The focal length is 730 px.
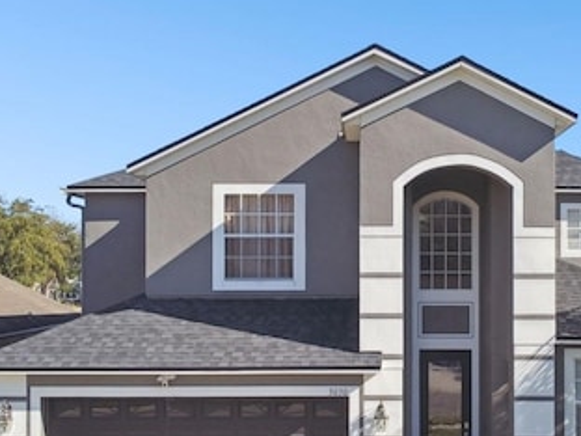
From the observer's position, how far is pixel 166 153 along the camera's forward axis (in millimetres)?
14525

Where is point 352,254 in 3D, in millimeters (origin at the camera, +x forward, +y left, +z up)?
(14040, -1218, -701)

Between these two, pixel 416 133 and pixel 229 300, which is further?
pixel 229 300

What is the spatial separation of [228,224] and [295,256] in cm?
145

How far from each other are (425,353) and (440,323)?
24.9 inches

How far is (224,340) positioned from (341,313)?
222 centimetres

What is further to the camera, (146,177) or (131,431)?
(146,177)

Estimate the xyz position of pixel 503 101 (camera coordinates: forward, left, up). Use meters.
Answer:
(11.95, -3.56, 1.95)

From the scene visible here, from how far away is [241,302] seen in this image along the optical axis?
14.2m

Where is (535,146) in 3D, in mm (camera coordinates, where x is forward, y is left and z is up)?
(11837, -4083, 1208)

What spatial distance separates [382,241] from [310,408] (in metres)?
3.04

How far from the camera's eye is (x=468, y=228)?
13659mm

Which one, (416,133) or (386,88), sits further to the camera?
(386,88)

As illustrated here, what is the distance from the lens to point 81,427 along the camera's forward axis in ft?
40.7

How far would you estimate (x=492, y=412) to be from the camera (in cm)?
1245

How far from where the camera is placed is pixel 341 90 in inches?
579

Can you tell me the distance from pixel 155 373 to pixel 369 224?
166 inches

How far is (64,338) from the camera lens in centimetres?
1297

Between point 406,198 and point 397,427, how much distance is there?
4.12 m

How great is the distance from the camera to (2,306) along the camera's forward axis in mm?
24334

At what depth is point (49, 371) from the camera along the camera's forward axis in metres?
12.2
